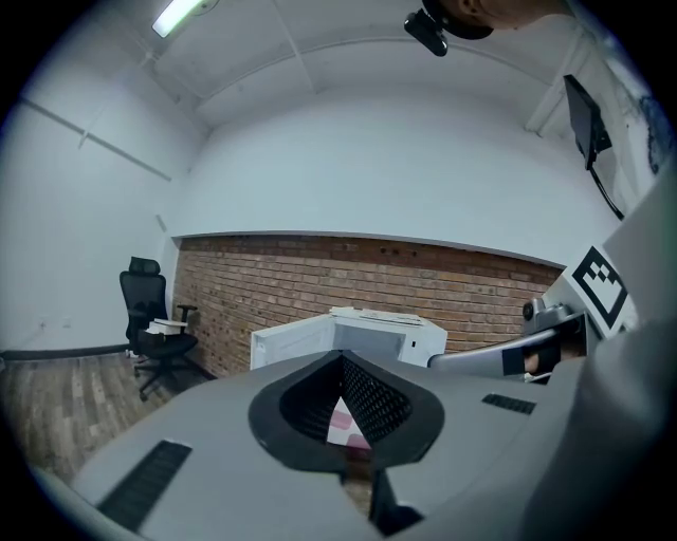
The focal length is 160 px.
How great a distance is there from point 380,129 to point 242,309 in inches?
67.05

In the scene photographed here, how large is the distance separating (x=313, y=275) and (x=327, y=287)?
0.416ft

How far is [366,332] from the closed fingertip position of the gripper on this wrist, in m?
0.768

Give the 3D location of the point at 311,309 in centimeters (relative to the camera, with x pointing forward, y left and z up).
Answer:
(101.4, 16.8, -25.6)

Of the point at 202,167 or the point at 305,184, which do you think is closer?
the point at 305,184

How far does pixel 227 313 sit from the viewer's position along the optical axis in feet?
3.899

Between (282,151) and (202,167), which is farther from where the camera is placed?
(202,167)

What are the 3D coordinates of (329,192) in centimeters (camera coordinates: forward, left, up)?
(93.8, 4.9, 47.8)

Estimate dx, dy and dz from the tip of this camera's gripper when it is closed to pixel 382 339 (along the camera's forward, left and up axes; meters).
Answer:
(0.669, -0.225, -0.312)

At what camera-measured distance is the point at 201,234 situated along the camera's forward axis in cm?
123.8

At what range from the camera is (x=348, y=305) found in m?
0.960

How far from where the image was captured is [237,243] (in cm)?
124.8

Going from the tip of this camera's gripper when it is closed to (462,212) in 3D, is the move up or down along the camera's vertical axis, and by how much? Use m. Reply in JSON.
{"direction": "up", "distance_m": 0.369}

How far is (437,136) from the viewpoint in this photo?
79.5cm

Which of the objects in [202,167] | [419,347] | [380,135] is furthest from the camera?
[202,167]

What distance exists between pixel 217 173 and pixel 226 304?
135.1 cm

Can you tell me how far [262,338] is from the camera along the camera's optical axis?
10.97 inches

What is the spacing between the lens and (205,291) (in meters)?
1.295

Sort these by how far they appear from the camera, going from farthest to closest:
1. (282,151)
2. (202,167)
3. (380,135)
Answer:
1. (202,167)
2. (282,151)
3. (380,135)

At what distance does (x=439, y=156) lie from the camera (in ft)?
2.573

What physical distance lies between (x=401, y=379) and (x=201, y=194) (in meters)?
2.129

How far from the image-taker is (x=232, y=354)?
3.728ft

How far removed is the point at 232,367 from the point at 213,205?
4.866 ft

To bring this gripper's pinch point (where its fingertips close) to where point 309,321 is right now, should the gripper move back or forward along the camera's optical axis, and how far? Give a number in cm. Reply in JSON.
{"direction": "forward", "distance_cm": 35.2}

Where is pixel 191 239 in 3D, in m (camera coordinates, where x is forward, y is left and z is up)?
(1.466, 1.683, 0.353)

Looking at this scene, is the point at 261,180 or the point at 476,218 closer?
the point at 476,218

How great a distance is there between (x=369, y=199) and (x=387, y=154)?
1.160 ft
